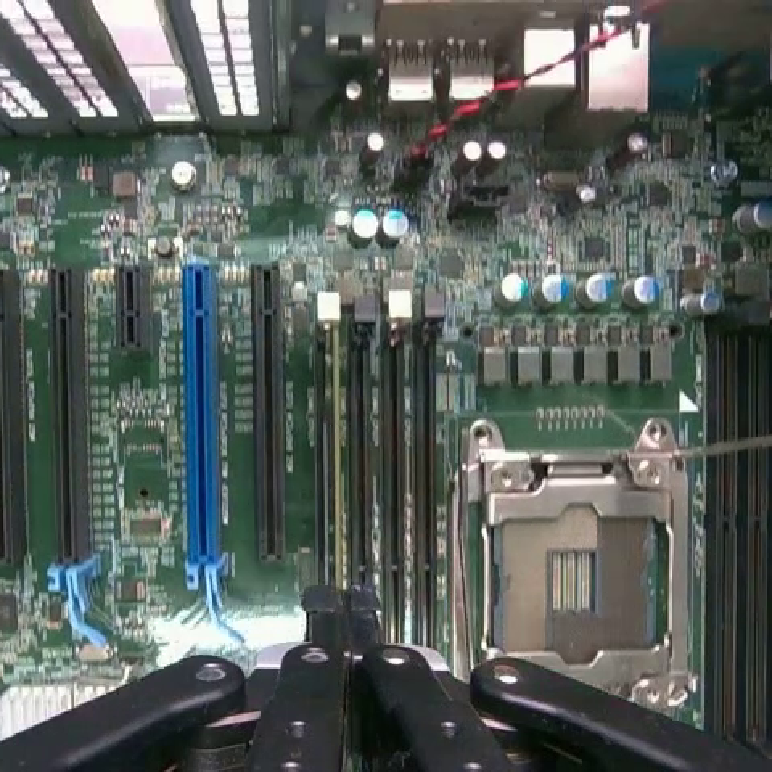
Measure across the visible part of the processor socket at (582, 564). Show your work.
Actual size ≈ 6.7 cm
Edges: (483, 564), (687, 564)
Size in the image = 687 − 483 = 204 px
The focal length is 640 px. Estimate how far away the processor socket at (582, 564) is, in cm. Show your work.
Distance = focal length × actual size ÷ size in the image = 640 × 6.7 ÷ 204 = 21.0 cm
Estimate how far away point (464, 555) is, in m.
0.201
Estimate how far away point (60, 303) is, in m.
0.193
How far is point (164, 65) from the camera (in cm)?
15.9
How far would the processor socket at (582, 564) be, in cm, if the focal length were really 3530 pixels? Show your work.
Distance = focal length × actual size ÷ size in the image = 3530 × 6.7 ÷ 204 = 115.9 cm
